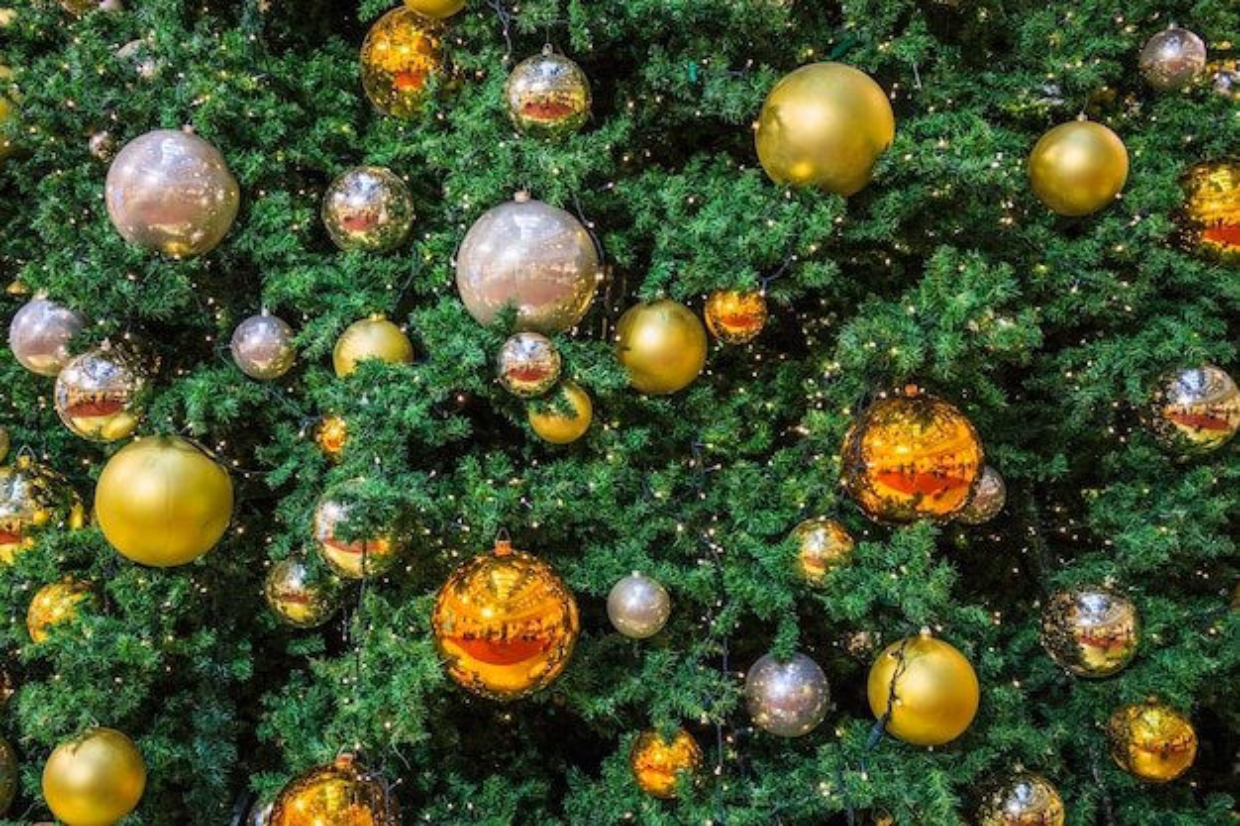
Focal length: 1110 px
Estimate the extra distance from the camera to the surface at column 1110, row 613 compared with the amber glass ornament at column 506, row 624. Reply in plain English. I'd say 0.27 metres.
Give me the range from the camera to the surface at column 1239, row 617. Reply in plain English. Estimated at 1.83 metres.
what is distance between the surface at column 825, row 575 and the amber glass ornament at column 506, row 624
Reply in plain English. Around 0.50 metres, point to point.
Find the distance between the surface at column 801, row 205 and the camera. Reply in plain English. I'd estimate 1.70 metres.
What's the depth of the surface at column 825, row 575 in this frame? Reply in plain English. 1.68 metres.
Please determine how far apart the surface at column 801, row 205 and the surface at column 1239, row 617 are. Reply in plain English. They're about 0.99 metres apart.
